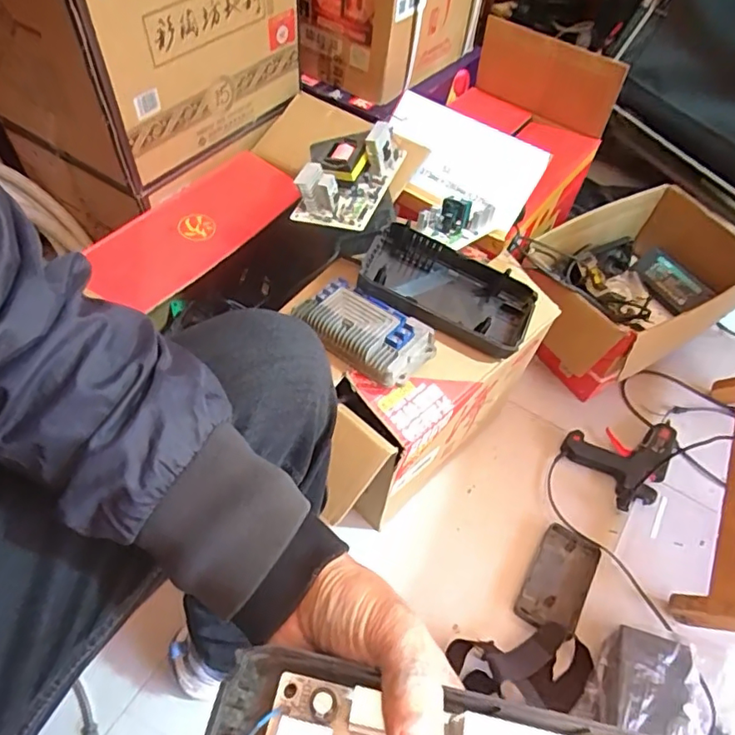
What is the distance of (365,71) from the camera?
94.3cm

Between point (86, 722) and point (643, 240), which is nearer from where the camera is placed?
point (86, 722)

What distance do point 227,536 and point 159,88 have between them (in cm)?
68.1

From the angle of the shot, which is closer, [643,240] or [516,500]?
[516,500]

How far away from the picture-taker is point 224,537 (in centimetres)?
29.9

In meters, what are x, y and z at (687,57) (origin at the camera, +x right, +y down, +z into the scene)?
(0.592, -0.575, 1.004)

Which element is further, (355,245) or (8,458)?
(355,245)

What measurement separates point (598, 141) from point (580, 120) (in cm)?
5.7

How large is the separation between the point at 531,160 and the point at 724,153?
0.412m

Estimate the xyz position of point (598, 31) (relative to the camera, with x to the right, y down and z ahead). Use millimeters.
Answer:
(552, -806, 1297)

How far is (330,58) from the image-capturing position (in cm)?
96.3

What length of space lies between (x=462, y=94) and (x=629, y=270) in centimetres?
50.8

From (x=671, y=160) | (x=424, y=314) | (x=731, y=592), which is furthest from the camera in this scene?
(x=671, y=160)

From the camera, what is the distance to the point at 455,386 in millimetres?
666

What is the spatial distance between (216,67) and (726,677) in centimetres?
107.6

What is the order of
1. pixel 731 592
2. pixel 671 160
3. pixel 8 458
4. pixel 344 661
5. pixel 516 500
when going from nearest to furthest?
pixel 344 661 → pixel 8 458 → pixel 731 592 → pixel 516 500 → pixel 671 160

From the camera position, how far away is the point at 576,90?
99.5cm

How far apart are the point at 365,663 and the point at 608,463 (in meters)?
0.768

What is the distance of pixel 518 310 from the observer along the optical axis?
0.718 metres

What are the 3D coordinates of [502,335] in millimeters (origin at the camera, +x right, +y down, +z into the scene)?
(177, -43, 717)

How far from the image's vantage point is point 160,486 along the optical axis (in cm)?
29.5

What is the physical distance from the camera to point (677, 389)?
3.350 ft

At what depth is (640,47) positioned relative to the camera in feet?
3.714
